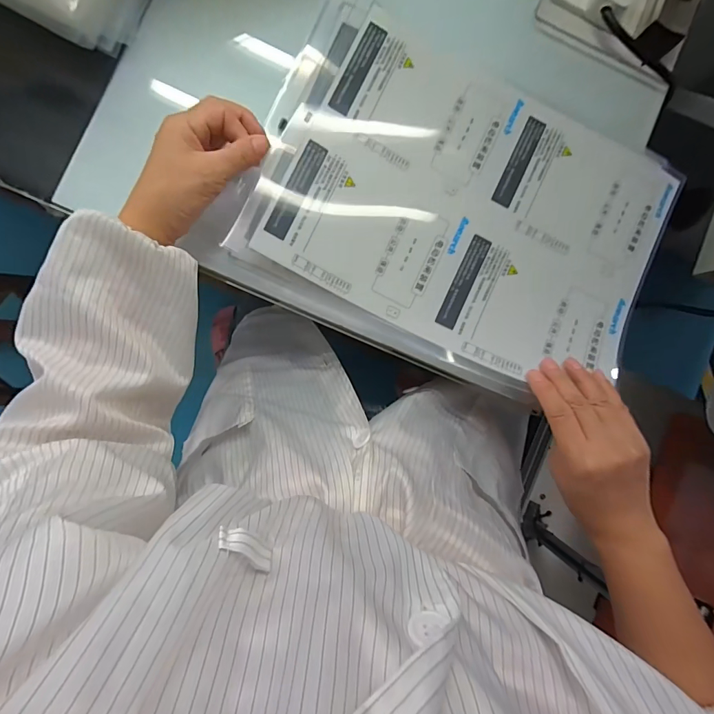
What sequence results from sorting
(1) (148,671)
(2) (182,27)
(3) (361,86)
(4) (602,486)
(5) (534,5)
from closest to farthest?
(1) (148,671)
(4) (602,486)
(3) (361,86)
(5) (534,5)
(2) (182,27)

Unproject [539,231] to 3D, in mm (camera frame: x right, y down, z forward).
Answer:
(183, -127, 396)

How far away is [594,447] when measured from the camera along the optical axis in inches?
12.66

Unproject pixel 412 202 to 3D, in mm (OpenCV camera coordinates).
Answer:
(54, -151, 379)

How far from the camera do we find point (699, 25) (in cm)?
61.9

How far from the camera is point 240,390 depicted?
0.462m

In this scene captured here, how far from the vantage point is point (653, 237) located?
410mm

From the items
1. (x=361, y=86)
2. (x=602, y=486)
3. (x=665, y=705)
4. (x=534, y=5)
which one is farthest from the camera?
(x=534, y=5)

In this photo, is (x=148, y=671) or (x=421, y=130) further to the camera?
(x=421, y=130)

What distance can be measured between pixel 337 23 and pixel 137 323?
0.343 metres

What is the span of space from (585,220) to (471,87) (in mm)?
178

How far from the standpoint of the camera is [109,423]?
27.4cm

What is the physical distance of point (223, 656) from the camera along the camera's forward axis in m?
0.151

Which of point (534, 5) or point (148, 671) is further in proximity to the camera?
point (534, 5)

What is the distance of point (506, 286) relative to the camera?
1.281 ft

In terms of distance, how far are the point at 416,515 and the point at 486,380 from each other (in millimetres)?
156

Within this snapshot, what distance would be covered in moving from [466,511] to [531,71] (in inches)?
17.06

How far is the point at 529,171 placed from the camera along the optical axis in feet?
1.300

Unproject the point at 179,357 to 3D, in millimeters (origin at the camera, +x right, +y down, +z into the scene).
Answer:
(-149, -1, 325)

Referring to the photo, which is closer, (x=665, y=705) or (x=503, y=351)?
(x=665, y=705)

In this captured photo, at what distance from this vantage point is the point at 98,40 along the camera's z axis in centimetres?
33.5

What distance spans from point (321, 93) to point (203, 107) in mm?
117

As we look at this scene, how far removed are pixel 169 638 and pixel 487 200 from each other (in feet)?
1.337
